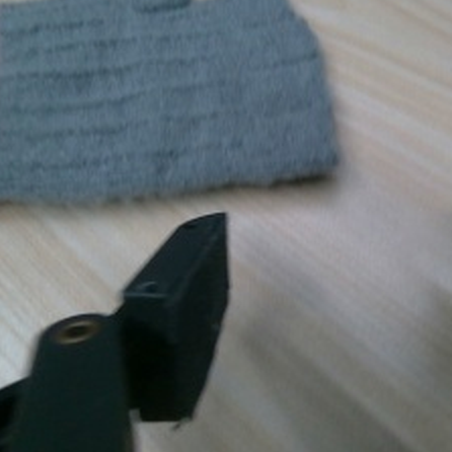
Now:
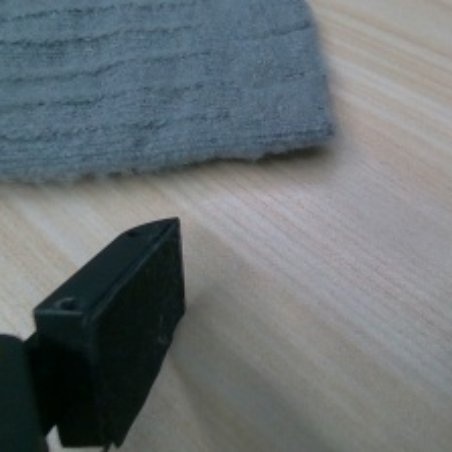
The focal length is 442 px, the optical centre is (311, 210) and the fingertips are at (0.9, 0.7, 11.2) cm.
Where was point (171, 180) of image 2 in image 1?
[189, 203]
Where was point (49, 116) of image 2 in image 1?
[79, 144]
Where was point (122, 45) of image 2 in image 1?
[143, 76]
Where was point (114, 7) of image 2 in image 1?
[135, 38]
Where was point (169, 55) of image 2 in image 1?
[186, 85]
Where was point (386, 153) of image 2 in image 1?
[386, 178]
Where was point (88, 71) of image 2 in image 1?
[112, 101]
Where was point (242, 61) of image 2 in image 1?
[254, 91]
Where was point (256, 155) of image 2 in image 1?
[267, 181]
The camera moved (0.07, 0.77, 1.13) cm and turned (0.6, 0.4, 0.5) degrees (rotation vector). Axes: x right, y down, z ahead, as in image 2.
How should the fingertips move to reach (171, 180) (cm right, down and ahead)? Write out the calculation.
In image 1: (189, 203)
Lens distortion: small
Without the rotation = (189, 203) rotated by (-0.6, -0.4, -0.5) degrees = (186, 209)
Disparity in y = 209 − 180 = 29 px
Pixels from centre = 209 − 210 = -1 px
Depth = (focal length × move down − pixels from centre × move ahead) / disparity = (442 × 0.77 − (-1) × 1.13) / 29 = (340.34 − (-1.13)) / 29 = 341.47 / 29 = 11.8 cm
Right of the camera = (x − centre x) × depth / focal length = (171 − 311) × 11.8 / 442 = -3.7 cm
Down from the camera = (y − centre y) × depth / focal length = (180 − 210) × 11.8 / 442 = -0.8 cm
Offset = (right, down, depth) − fingertips = (-3.7, -0.8, 11.8) − (0.9, 0.7, 11.2) = (-4.6, -1.5, 0.6) cm
Is that point where the fingertips would close? maybe
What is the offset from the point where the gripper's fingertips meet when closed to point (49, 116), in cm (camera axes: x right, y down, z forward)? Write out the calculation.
In image 1: (79, 144)
Lens distortion: small
Without the rotation = (79, 144) rotated by (-0.6, -0.4, -0.5) degrees = (75, 151)
Disparity in y = 151 − 116 = 35 px
Pixels from centre = 151 − 210 = -59 px
Depth = (focal length × move down − pixels from centre × move ahead) / disparity = (442 × 0.77 − (-59) × 1.13) / 35 = (340.34 − (-66.67)) / 35 = 407.01 / 35 = 11.6 cm
Right of the camera = (x − centre x) × depth / focal length = (49 − 311) × 11.6 / 442 = -6.9 cm
Down from the camera = (y − centre y) × depth / focal length = (116 − 210) × 11.6 / 442 = -2.5 cm
Offset = (right, down, depth) − fingertips = (-6.9, -2.5, 11.6) − (0.9, 0.7, 11.2) = (-7.8, -3.2, 0.4) cm
Is that point where the fingertips would close? no
